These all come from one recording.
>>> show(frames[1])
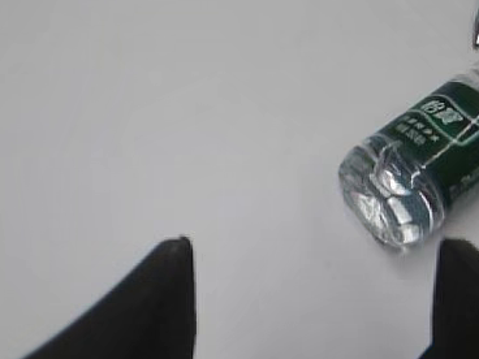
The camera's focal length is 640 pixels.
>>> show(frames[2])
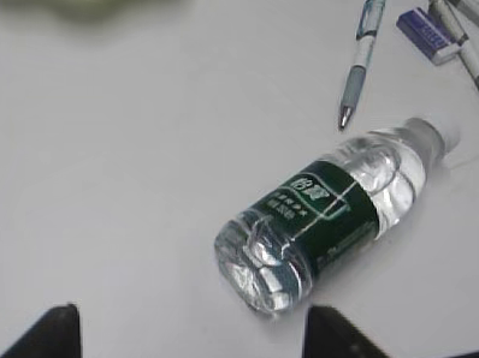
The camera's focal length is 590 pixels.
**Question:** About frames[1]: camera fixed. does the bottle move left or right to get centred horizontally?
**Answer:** left

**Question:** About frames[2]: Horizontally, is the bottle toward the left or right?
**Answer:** right

